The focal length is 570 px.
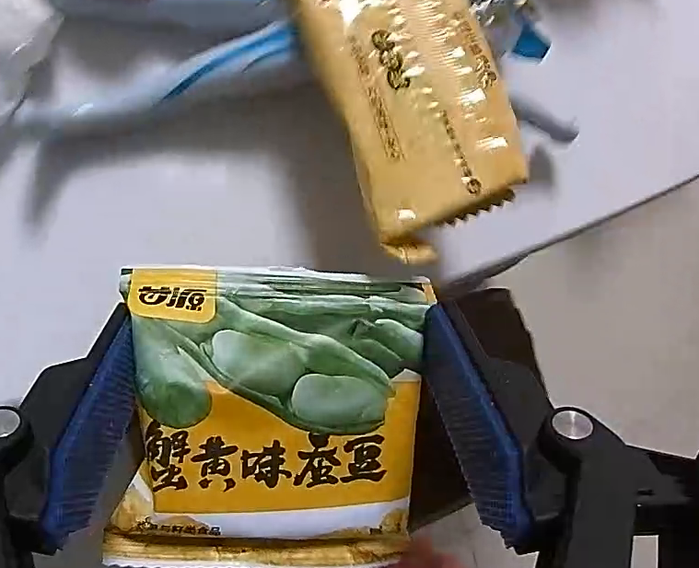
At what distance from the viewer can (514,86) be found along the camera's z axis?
0.188m

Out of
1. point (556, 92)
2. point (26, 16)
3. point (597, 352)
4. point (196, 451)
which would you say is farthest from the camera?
point (597, 352)

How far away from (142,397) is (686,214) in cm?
134.2

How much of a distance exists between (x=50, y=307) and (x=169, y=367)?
0.061 meters

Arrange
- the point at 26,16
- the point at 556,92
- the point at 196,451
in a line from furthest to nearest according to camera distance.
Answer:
1. the point at 556,92
2. the point at 26,16
3. the point at 196,451

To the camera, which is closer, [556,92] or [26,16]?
[26,16]

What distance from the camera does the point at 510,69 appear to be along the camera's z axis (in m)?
0.189

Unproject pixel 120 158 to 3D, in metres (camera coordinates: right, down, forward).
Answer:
(-0.064, -0.034, 0.147)

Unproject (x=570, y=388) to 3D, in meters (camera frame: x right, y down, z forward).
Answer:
(0.412, 0.207, 0.996)

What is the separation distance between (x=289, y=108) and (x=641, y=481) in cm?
13.7

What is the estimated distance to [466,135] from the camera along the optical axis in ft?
0.456

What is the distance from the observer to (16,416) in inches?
2.85

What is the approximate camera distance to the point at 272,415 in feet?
0.329

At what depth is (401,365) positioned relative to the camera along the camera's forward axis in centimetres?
10.5

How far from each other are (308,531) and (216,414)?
29mm

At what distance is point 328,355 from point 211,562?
1.90 inches

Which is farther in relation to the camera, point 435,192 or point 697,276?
point 697,276

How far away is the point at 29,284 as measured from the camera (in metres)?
0.136

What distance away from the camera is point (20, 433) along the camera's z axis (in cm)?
6.9

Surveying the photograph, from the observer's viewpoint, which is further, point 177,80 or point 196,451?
point 177,80

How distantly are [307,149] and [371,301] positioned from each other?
0.074 metres

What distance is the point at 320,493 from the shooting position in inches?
4.04

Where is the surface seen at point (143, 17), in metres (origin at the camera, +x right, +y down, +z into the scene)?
(-0.061, -0.078, 0.146)
